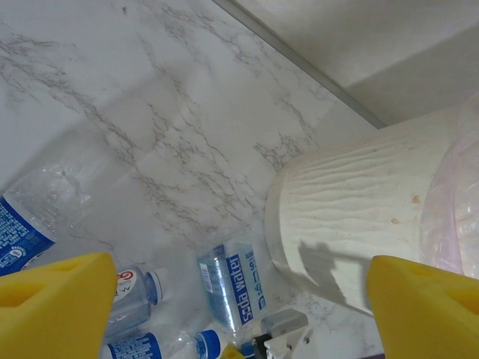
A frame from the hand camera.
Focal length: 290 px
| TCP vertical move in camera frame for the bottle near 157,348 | down |
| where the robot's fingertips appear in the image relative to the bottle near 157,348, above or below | above |
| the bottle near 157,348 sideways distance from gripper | left: 80 millimetres |
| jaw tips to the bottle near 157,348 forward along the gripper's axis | 91 millimetres |
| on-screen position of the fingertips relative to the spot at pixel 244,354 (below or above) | above |
